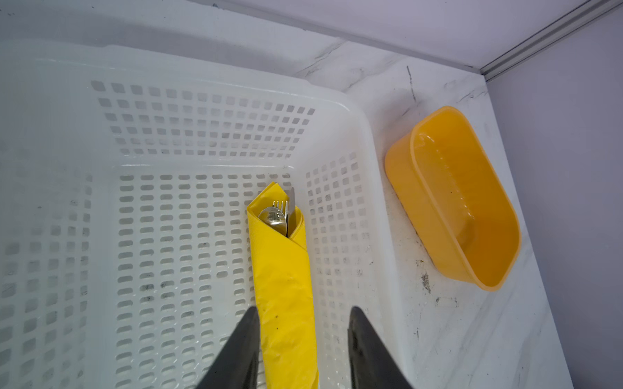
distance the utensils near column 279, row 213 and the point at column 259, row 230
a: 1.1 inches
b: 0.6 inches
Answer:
a
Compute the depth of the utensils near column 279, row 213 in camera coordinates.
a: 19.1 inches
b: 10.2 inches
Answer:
b
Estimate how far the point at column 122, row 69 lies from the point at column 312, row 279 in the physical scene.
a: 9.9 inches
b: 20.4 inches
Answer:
a
